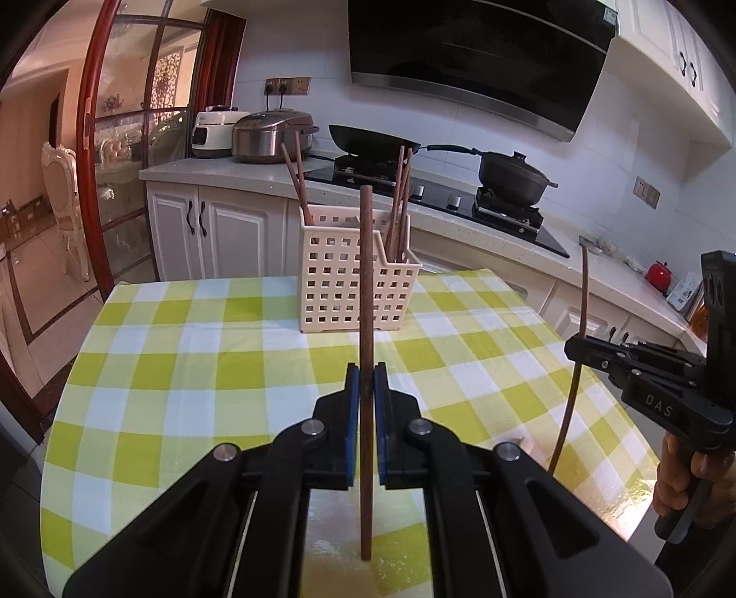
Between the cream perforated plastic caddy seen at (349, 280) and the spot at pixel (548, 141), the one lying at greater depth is the spot at pixel (548, 141).
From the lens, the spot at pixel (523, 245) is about 23.0in away.
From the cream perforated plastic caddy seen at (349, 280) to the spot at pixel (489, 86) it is 37.7in.
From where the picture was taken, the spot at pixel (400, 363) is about 13.7in away.
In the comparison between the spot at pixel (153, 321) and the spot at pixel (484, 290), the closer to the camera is the spot at pixel (153, 321).
